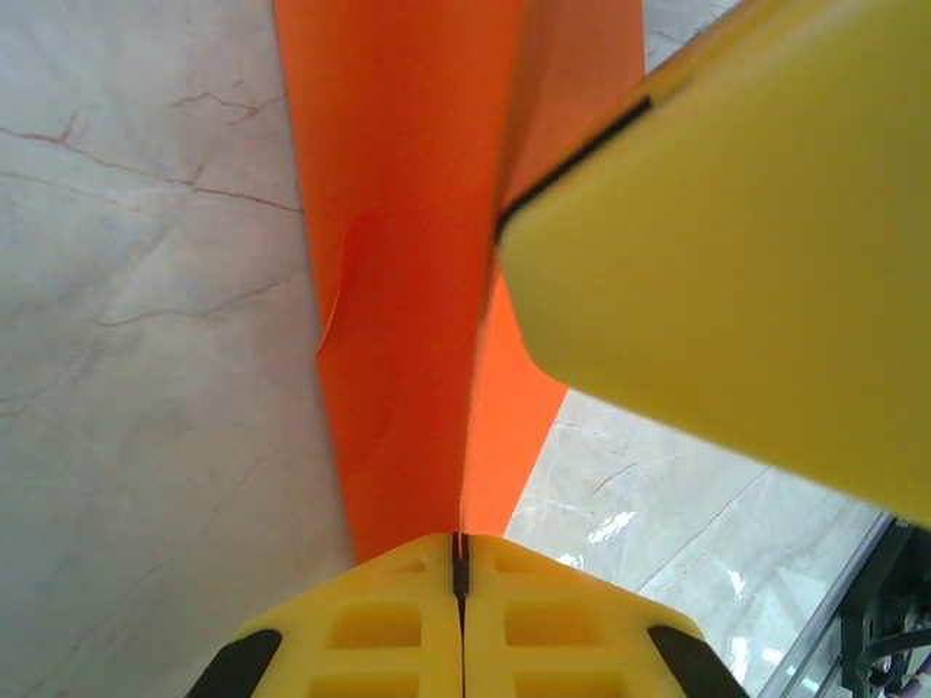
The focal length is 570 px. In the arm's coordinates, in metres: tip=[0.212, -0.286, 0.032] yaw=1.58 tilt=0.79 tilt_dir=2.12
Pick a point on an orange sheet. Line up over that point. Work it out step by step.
Orange sheet: at (415, 105)
Where the gripper would land: (421, 545)
Offset right in the image: about -0.001 m
Offset up in the image: about 0.075 m
Image right, in the arm's axes = (cos(yaw), sin(yaw)) = (cos(1.58), sin(1.58)) = (-0.009, 1.000)
Image up, in the arm's axes = (-sin(yaw), cos(yaw)) = (-1.000, -0.009)
Move = offset right * image right + offset up * image up = -0.001 * (-0.009, 1.000) + 0.075 * (-1.000, -0.009) = (-0.075, -0.002) m
Goal = tip + move = (0.212, -0.286) + (-0.075, -0.002) = (0.137, -0.288) m
Length of the move = sqrt((-0.075)^2 + (-0.002)^2) = 0.075 m
Lined up already (within 0.02 m)? 0.075 >= 0.02, so no
